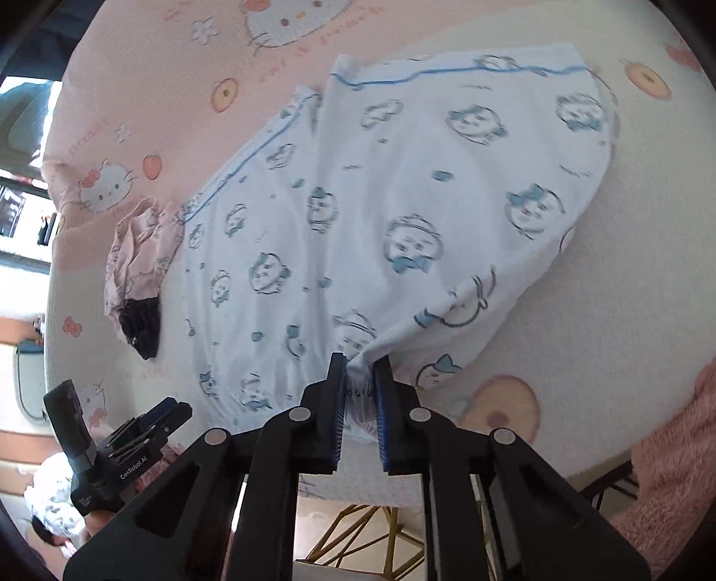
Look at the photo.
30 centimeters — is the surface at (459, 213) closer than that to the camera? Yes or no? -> yes
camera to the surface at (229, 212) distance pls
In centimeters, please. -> 34.7 centimeters
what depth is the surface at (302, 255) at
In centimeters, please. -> 25.8 centimeters
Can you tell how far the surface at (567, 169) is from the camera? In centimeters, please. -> 14.2 centimeters
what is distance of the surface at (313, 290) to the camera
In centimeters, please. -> 24.4 centimeters
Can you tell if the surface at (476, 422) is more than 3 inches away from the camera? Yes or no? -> yes
